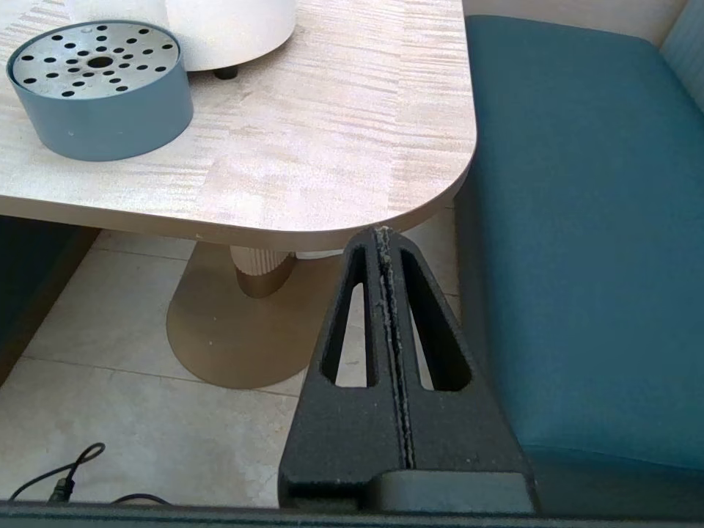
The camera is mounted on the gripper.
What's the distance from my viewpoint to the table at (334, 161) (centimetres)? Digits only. 33.9
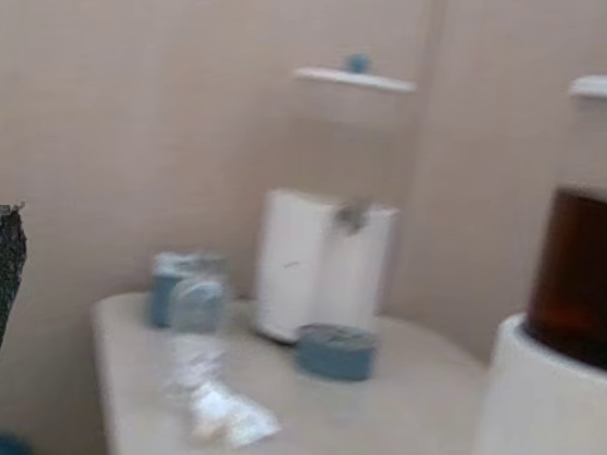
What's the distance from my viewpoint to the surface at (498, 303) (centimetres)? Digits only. 178.6
